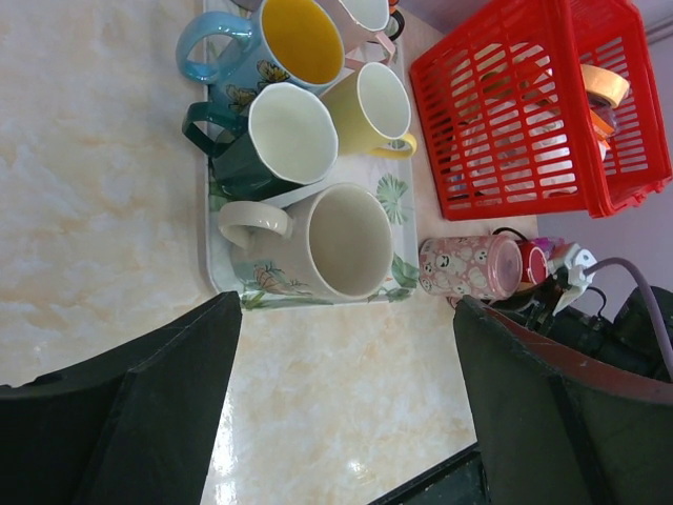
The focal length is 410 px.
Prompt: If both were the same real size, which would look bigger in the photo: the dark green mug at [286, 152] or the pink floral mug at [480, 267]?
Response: The dark green mug.

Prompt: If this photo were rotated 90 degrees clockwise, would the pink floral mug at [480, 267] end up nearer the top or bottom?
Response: Bottom.

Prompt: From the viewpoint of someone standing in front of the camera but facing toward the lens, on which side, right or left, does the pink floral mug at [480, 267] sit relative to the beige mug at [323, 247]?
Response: Left.

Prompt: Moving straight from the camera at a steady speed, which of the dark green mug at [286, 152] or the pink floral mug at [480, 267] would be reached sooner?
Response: The dark green mug.

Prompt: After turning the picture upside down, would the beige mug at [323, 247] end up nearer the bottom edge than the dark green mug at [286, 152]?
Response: No.

